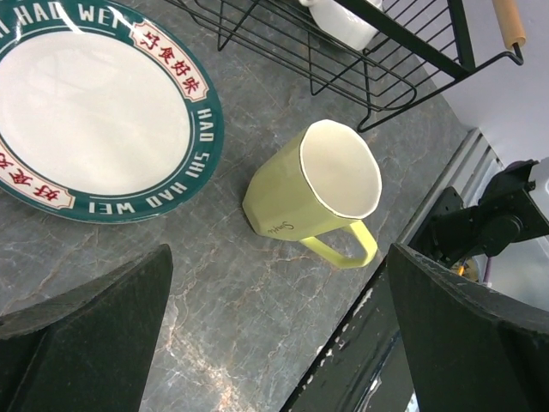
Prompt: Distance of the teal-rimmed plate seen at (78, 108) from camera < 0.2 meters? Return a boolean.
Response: False

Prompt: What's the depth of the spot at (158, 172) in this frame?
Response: 0.315 meters.

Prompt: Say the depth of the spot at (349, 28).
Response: 0.464 meters.

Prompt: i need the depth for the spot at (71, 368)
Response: 0.079 meters.

